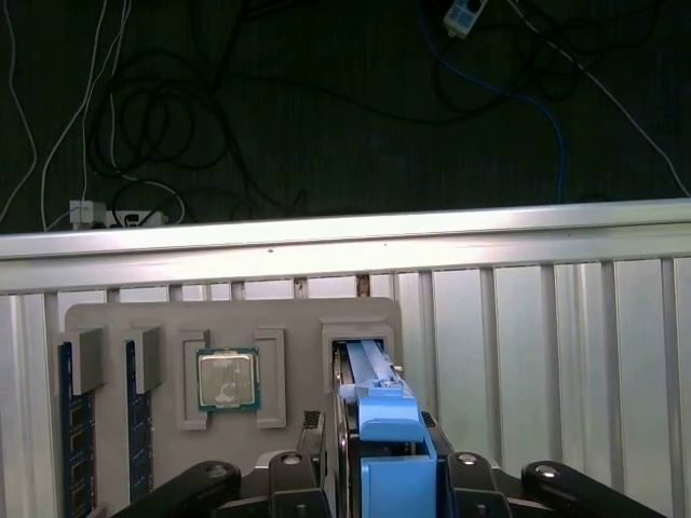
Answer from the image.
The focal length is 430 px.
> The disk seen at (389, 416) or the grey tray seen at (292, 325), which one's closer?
the disk
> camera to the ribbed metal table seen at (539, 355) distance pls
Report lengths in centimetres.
27.6 cm
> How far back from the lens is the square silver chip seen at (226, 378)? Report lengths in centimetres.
25.3 cm
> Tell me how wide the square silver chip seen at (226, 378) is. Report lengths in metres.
0.037 m
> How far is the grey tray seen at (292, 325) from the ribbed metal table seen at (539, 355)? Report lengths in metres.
0.161 m
